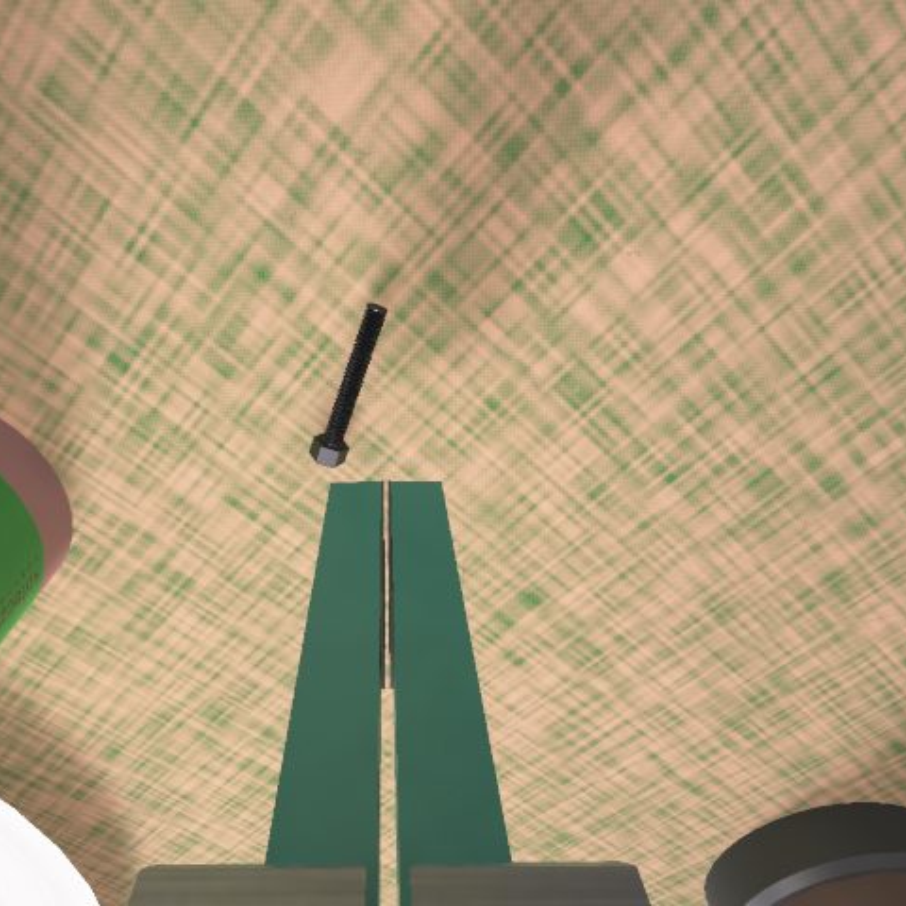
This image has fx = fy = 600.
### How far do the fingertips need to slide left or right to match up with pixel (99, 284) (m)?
0.063 to the left

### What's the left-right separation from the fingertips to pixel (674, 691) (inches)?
3.6 to the right

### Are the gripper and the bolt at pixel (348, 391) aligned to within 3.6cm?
Yep

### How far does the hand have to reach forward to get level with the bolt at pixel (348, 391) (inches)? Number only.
0.8

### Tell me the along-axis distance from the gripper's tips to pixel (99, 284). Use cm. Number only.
2.5

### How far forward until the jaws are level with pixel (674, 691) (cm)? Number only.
2.8

